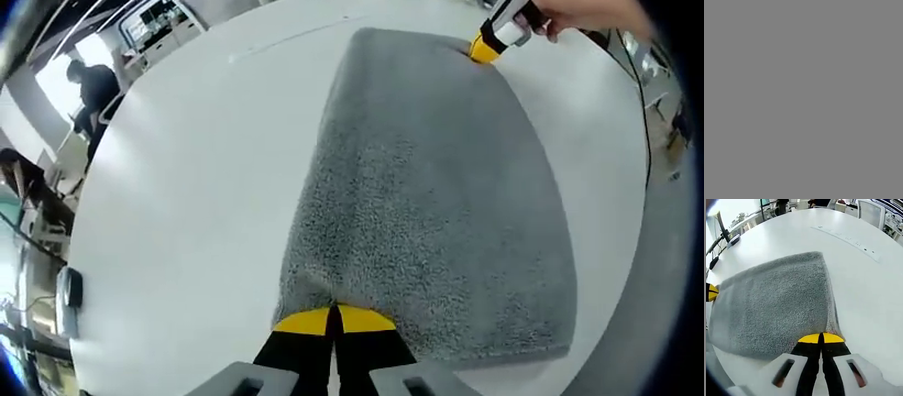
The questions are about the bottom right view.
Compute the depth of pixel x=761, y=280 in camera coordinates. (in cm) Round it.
15cm
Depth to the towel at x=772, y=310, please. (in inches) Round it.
5in
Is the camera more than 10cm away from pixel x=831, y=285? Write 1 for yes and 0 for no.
1
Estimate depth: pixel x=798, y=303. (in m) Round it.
0.13m
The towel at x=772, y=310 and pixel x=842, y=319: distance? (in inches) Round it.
4in
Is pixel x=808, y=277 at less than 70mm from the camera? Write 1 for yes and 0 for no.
0
